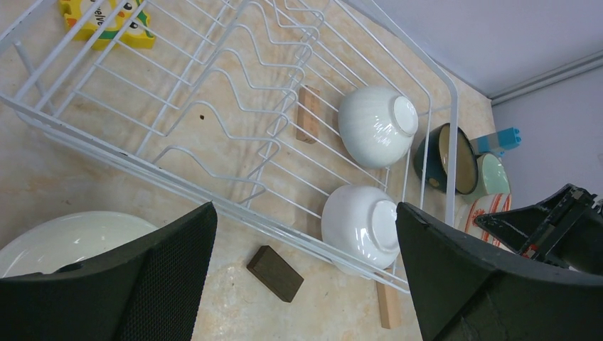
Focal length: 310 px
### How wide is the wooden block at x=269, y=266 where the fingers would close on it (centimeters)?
I'd say 3.1 cm.

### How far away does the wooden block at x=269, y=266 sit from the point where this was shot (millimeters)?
I'd say 319 mm.

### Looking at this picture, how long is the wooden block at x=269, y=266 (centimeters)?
Roughly 6.1 cm at its longest.

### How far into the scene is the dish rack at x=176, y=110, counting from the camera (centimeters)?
Depth: 31.3 cm.

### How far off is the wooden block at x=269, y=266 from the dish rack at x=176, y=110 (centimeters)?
Just about 18.7 cm.

